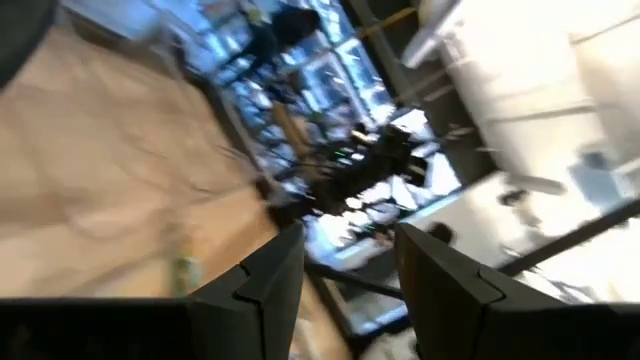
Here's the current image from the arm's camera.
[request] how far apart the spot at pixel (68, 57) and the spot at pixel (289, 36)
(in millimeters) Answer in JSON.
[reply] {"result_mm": 3799}
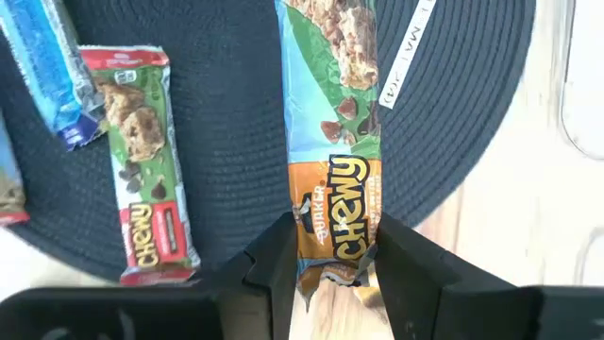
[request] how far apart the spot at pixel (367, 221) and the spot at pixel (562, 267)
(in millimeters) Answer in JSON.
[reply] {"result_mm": 160}
